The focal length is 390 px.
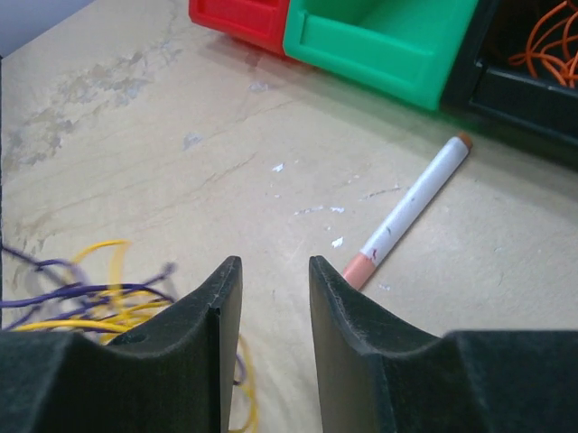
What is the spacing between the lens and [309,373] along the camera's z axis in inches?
7.59

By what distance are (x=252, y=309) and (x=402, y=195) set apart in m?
0.108

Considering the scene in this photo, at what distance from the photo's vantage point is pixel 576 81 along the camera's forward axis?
21.4 centimetres

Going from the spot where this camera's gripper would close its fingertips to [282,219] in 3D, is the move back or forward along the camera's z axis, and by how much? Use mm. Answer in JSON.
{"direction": "forward", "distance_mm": 95}

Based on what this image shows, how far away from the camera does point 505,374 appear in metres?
0.032

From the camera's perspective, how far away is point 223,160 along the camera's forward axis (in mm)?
285

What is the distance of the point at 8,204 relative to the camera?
33.9 cm

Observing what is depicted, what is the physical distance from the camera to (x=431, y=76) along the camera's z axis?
212 millimetres

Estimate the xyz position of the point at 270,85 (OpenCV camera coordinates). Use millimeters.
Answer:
(-15, -104, 311)

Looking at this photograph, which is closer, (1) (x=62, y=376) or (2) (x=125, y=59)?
(1) (x=62, y=376)

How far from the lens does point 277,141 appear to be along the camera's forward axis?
0.913 ft

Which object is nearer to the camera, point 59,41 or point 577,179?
point 577,179

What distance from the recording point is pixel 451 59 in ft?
0.668

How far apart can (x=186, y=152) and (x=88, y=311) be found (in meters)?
0.133

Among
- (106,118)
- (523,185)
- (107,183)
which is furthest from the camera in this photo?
(106,118)

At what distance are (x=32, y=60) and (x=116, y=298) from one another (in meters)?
0.383

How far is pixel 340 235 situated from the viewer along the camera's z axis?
22.6cm

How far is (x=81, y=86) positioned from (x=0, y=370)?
1.453 feet

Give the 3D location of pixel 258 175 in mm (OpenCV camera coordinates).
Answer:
(-21, -28, 267)

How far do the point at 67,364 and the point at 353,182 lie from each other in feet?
0.720

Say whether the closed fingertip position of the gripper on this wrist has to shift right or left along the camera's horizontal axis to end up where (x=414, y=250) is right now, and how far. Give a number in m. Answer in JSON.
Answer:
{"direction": "right", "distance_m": 0.072}

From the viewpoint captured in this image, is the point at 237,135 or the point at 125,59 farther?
the point at 125,59

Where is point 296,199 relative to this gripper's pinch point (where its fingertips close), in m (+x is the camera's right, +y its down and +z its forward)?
(0.010, -0.028, 0.099)

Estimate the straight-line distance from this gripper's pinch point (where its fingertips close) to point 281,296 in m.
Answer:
0.074

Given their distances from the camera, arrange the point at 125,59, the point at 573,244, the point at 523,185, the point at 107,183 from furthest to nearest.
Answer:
1. the point at 125,59
2. the point at 107,183
3. the point at 523,185
4. the point at 573,244

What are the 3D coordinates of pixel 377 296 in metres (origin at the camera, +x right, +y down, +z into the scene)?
(0.045, 0.041, 0.202)

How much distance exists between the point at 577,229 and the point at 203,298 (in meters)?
0.185
